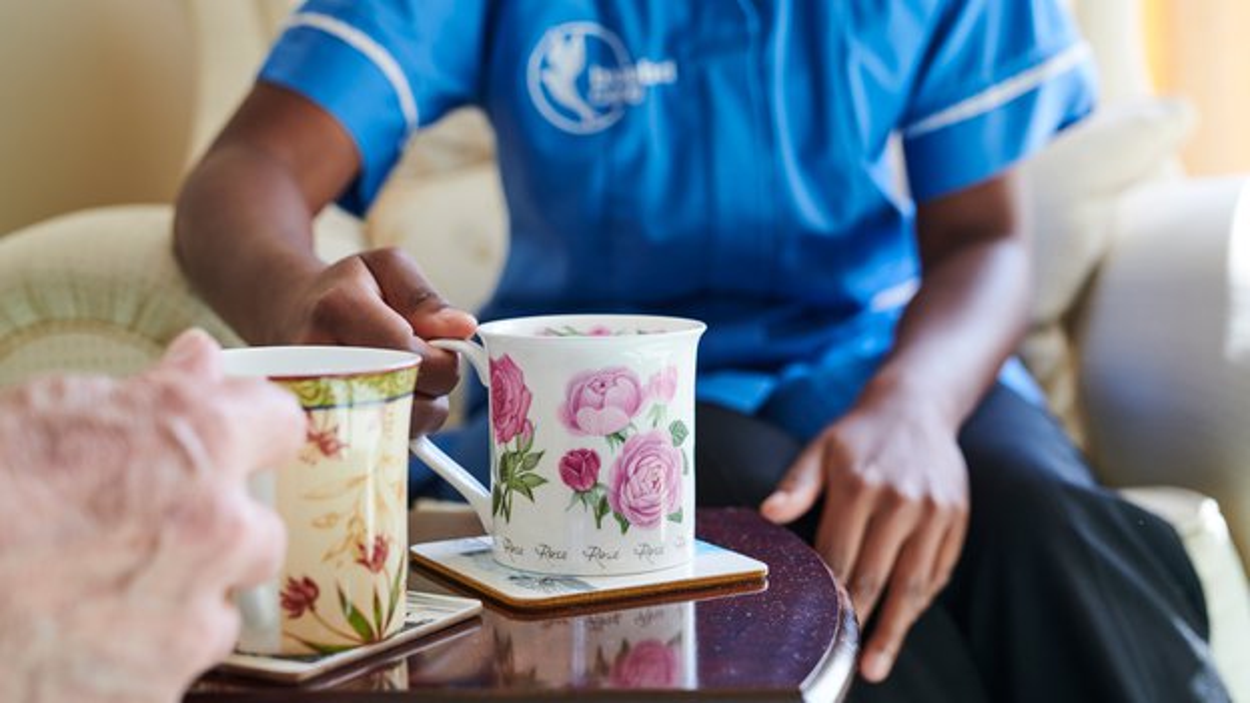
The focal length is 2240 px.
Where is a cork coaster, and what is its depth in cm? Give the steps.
Pixel: (583, 589)
Edges: (415, 561), (764, 581)
Size in pixels = sqrt((764 - 415)**2 + (581 - 561)**2) = 350 px
True size ~ 12.5 cm
Depth = focal length * true size / size in pixels = 2240 * 12.5 / 350 = 80.0 cm
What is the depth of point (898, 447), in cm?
102.0
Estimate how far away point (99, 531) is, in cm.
63.2
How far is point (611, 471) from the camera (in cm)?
79.4
